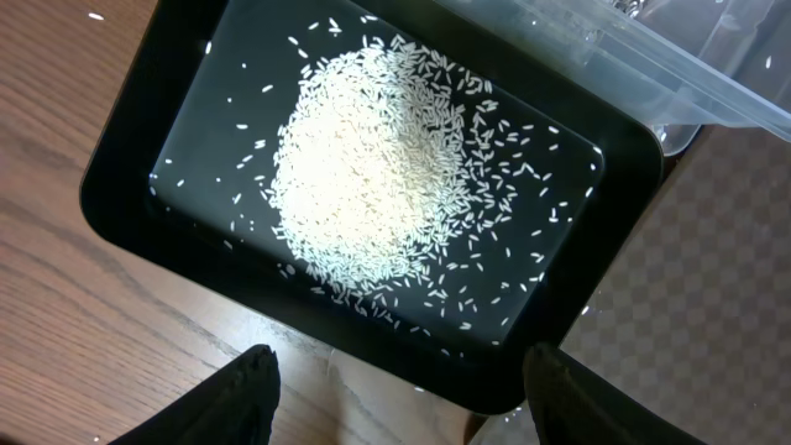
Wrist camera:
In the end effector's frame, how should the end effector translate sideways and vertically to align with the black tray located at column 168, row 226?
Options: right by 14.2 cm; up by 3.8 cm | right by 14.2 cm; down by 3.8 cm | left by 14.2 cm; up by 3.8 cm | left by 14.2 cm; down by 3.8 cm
left by 14.2 cm; down by 3.8 cm
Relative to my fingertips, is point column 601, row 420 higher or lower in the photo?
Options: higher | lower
lower
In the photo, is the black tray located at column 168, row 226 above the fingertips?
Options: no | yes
yes
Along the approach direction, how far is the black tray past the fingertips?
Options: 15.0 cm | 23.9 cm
15.0 cm
